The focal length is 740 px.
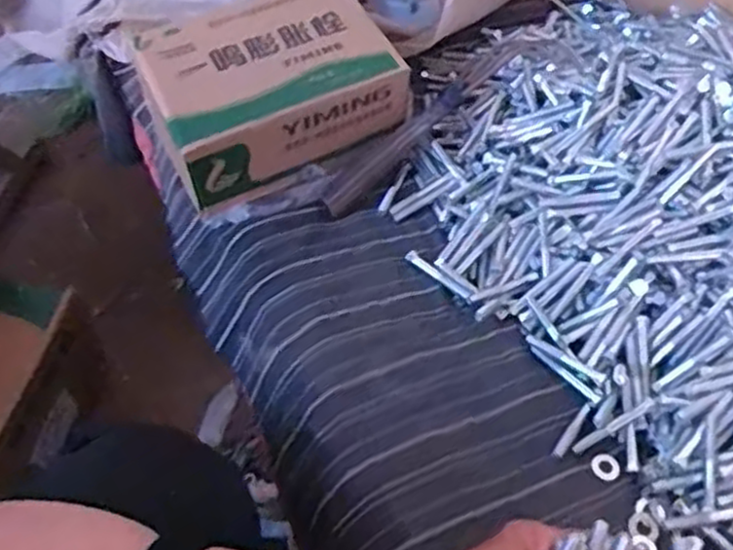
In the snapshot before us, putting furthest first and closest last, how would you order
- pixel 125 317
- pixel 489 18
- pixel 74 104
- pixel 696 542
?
pixel 74 104
pixel 125 317
pixel 489 18
pixel 696 542

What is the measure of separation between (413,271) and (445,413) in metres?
0.112

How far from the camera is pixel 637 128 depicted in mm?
521

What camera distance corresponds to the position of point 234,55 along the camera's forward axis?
1.767ft

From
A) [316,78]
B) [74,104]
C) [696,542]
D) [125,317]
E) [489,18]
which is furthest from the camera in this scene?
[74,104]

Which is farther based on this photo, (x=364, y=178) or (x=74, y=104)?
(x=74, y=104)

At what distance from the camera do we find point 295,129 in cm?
53.1

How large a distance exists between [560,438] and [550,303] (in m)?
0.093

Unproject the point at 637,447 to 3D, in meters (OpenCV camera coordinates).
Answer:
(0.166, 0.105, 0.458)

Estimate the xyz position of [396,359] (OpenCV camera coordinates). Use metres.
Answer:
(0.020, 0.053, 0.482)

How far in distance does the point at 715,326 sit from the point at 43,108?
1.110 meters

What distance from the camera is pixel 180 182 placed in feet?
2.047

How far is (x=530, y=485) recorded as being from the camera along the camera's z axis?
0.441 metres

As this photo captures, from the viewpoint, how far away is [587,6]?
0.719 metres

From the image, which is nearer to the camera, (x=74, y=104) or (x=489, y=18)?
(x=489, y=18)

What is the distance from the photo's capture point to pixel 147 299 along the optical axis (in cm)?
104.0

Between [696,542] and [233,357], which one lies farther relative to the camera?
[233,357]

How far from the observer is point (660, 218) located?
494 millimetres

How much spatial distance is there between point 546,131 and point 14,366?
1.831ft

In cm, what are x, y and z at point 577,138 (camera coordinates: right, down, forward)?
(15.8, -10.1, 53.6)

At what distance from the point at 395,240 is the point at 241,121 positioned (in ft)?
0.460

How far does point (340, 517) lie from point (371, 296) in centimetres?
14.3

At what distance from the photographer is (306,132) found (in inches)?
21.27
